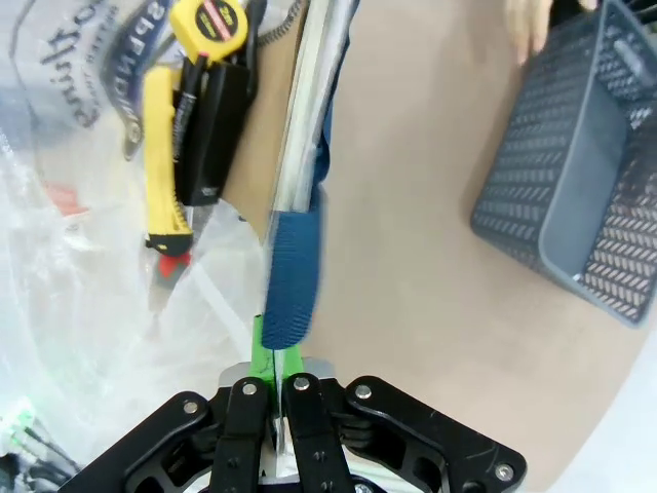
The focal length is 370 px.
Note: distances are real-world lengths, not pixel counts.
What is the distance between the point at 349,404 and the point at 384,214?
0.30m

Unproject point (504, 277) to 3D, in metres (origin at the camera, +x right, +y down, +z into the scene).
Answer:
(0.209, 0.029, 0.408)

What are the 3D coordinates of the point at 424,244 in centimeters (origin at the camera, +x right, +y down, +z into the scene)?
(10.2, -0.9, 39.0)

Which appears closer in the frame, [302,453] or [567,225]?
[302,453]

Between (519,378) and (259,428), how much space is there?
463 mm

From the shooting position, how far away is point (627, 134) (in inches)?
14.11

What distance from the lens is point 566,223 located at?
1.268 feet

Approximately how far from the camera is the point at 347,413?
0.324ft

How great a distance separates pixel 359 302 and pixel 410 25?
0.31 metres

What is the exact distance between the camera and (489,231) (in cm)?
33.4

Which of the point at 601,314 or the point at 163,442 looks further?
the point at 601,314

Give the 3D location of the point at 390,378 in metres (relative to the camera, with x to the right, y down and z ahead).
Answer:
(0.072, 0.145, 0.413)

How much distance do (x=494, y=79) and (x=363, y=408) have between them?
0.41m

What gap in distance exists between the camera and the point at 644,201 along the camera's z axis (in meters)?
0.33

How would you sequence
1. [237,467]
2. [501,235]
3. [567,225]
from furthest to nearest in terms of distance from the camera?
[567,225]
[501,235]
[237,467]

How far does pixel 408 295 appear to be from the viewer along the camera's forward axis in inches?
15.65

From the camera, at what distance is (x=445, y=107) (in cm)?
36.8

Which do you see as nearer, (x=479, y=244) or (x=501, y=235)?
(x=501, y=235)

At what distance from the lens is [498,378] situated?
0.43 meters

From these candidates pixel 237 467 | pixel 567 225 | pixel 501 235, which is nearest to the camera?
pixel 237 467

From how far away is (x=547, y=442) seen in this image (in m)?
0.47

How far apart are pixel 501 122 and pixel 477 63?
0.244ft

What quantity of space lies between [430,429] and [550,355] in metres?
0.46
